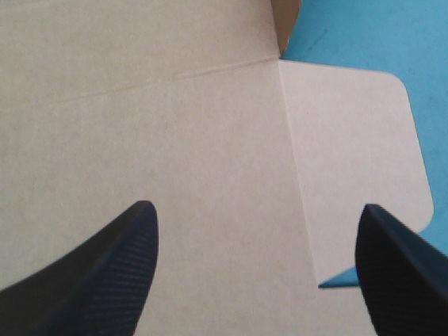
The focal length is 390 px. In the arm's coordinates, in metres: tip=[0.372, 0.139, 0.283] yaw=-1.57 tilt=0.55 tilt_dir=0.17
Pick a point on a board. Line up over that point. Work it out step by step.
Board: at (159, 131)
Spot straight below the gripper: (278, 210)
Error right in the image ≈ -0.103 m
Error up in the image ≈ 0.066 m
Image right, in the arm's axes = (cos(yaw), sin(yaw)) = (cos(-1.57), sin(-1.57)) = (0.001, -1.000)
Image up, in the arm's axes = (-sin(yaw), cos(yaw)) = (1.000, 0.001)
Move = error right × image right + error up × image up = -0.103 × (0.001, -1.000) + 0.066 × (1.000, 0.001) = (0.066, 0.103) m
Goal = tip + move = (0.372, 0.139) + (0.066, 0.103) = (0.438, 0.242) m
Length of the move = √(0.066² + 0.103²) = 0.122 m
Lined up before moving (within 0.02 m)? 0.122 ≥ 0.02, so no
